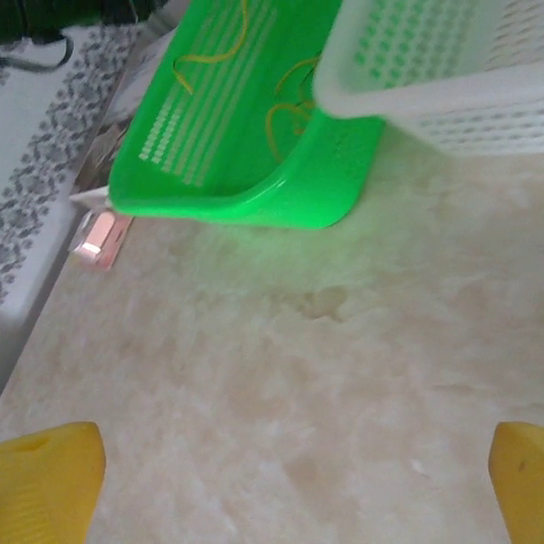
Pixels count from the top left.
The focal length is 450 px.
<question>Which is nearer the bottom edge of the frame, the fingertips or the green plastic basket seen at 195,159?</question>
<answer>the fingertips</answer>
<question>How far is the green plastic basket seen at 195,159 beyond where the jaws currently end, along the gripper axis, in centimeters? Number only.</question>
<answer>40.5</answer>
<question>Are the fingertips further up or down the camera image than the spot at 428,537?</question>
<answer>up</answer>
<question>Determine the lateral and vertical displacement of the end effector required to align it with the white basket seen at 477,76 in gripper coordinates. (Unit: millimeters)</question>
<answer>right: 77, up: 67</answer>
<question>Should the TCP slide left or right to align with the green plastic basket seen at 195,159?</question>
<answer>left</answer>
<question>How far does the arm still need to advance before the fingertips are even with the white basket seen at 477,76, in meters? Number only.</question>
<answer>0.135</answer>
